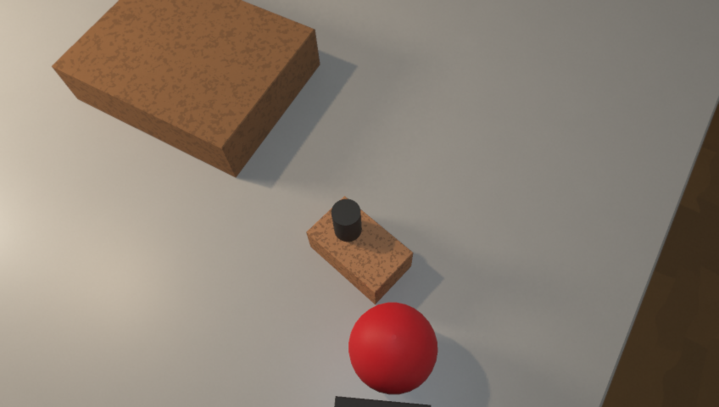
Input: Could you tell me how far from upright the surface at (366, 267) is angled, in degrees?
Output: 90°
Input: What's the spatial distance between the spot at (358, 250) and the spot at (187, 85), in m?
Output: 0.192 m
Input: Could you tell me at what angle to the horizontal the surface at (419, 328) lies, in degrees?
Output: 38°
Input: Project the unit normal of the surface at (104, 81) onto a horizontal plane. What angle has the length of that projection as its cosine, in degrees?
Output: 90°
